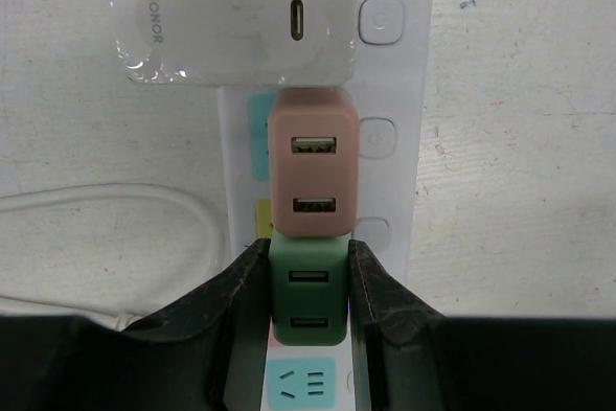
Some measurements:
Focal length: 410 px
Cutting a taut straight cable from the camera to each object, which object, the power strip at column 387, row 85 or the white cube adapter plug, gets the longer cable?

the power strip

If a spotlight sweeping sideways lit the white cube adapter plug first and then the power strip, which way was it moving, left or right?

right

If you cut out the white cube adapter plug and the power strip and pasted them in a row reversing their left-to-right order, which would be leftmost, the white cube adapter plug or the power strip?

the power strip

